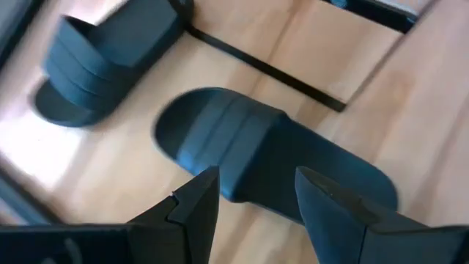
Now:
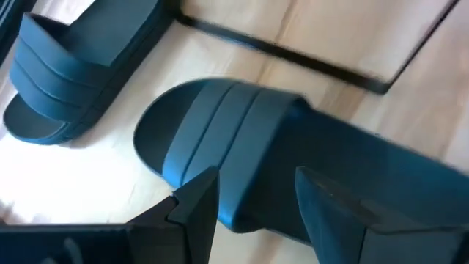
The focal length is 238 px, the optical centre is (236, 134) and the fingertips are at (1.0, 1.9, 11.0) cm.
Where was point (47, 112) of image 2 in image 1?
[77, 101]
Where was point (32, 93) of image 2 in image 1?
[64, 84]
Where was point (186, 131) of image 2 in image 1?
[198, 130]
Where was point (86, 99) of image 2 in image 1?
[109, 93]
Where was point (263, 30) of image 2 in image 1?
[259, 50]
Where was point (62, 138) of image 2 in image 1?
[85, 122]
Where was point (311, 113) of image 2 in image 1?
[291, 124]
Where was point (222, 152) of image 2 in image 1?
[224, 149]
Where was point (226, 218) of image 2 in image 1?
[226, 192]
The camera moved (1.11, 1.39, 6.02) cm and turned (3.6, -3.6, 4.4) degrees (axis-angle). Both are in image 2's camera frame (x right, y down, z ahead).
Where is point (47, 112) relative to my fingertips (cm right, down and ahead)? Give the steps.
In image 1: (77, 101)
Lens distortion: small
Without the rotation = (77, 101) rotated by (-3.6, 3.6, -4.4) degrees = (97, 128)
Shift in x = 97 − 47 = 50 px
Pixels from centre = 97 − 236 = -139 px
Depth = (focal length × move right − pixels from centre × move ahead) / shift = (238 × 1.11 − (-139) × 6.02) / 50 = (264.18 − (-836.78)) / 50 = 1100.96 / 50 = 22.0 cm
Right of the camera ≈ -17.7 cm
Down from the camera ≈ -2.1 cm
Offset = (right, down, depth) − fingertips = (-17.7, -2.1, 22.0) − (1.0, 1.9, 11.0) = (-18.7, -4.0, 11.0) cm
Between the fingers? no
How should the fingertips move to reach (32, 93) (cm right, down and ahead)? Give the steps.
In image 1: (64, 84)
Lens distortion: small
Without the rotation = (64, 84) rotated by (-3.6, 3.6, -4.4) degrees = (85, 113)
Shift in x = 85 − 32 = 53 px
Pixels from centre = 85 − 236 = -151 px
Depth = (focal length × move right − pixels from centre × move ahead) / shift = (238 × 1.11 − (-151) × 6.02) / 53 = (264.18 − (-909.02)) / 53 = 1173.2 / 53 = 22.1 cm
Right of the camera ≈ -19.2 cm
Down from the camera ≈ -3.9 cm
Offset = (right, down, depth) − fingertips = (-19.2, -3.9, 22.1) − (1.0, 1.9, 11.0) = (-20.2, -5.8, 11.1) cm
Between the fingers? no
